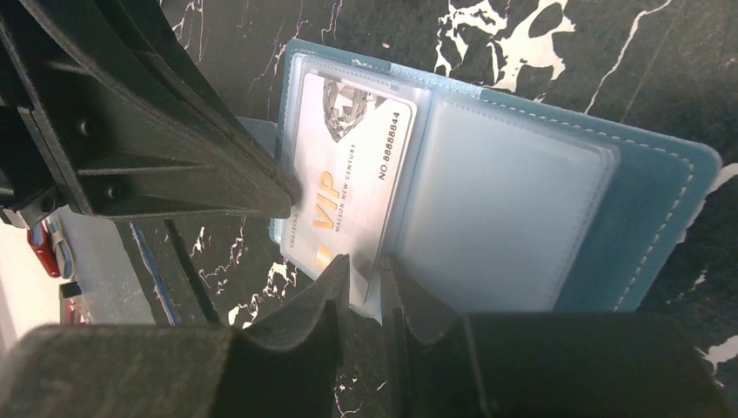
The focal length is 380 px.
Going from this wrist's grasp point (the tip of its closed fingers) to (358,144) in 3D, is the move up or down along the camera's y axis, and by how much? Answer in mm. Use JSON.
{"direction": "up", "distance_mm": 45}

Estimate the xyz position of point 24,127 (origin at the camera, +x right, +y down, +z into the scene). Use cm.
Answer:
(-12.7, -3.1, 13.7)

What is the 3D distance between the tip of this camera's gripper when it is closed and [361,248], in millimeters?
6

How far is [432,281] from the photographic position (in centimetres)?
13.3

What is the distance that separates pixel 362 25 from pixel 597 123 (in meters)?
0.10

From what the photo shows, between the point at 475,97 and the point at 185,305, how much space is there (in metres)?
0.33

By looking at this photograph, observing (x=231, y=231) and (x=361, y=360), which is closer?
(x=361, y=360)

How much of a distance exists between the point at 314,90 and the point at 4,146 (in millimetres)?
112

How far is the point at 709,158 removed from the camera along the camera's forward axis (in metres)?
0.08

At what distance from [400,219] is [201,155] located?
81 mm

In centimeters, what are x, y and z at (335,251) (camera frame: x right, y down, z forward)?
(-1.5, 1.7, 16.3)

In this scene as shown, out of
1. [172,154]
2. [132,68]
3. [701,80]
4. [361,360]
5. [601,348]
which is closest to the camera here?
[601,348]

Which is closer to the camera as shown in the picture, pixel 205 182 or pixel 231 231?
pixel 205 182

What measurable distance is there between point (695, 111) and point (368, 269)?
11.1 centimetres

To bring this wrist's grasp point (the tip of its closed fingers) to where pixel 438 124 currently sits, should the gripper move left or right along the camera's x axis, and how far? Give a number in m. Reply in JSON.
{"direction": "right", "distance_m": 0.024}

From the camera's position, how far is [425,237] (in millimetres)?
132

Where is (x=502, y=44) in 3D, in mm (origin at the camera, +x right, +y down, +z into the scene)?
(40, -51, 113)

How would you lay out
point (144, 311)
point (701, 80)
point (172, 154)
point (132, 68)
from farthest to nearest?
point (144, 311) > point (172, 154) > point (132, 68) > point (701, 80)

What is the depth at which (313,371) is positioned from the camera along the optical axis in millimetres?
86

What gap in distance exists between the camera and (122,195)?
161mm

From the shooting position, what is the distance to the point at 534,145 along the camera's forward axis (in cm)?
9.9

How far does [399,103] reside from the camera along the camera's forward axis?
0.422ft

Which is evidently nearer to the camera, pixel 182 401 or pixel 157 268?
pixel 182 401

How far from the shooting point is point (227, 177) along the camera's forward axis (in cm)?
15.3

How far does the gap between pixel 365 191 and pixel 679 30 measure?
10.0 cm

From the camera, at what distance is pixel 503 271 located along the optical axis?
0.370 feet

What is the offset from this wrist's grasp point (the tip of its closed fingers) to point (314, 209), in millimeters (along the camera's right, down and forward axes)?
(-22, -21, 18)
